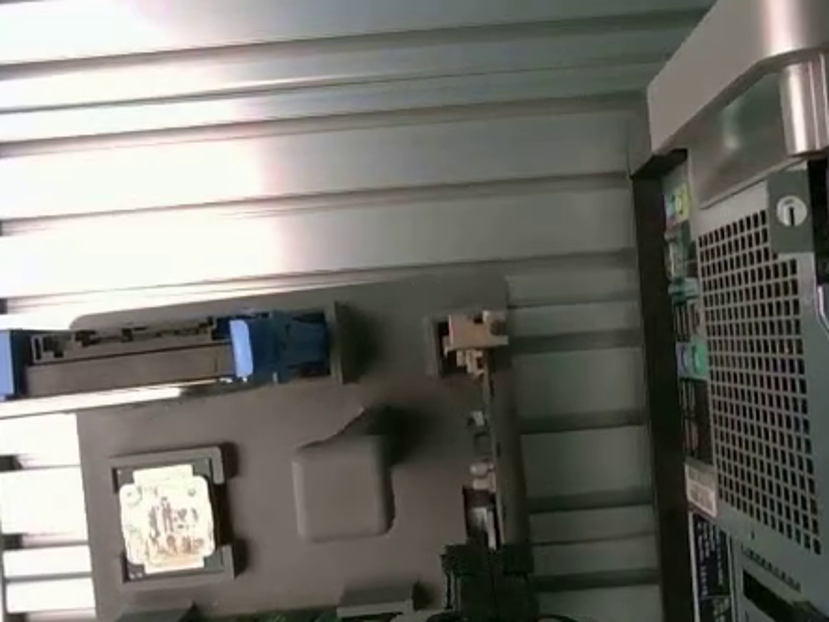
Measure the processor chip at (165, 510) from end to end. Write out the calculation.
True size ≈ 4.9 cm
Edge pixels: (161, 468), (172, 570)
Apparent size = √((172 − 161)² + (570 − 468)²) = 103 px
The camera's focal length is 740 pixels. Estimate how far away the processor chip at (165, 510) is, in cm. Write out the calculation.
Distance = focal length × true size ÷ apparent size = 740 × 4.9 ÷ 103 = 35.2 cm
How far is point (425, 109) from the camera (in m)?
0.370
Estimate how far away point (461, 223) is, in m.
0.368
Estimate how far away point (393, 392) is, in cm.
36.0
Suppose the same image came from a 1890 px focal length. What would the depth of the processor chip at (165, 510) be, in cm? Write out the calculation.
Distance = focal length × true size ÷ apparent size = 1890 × 4.9 ÷ 103 = 89.9 cm
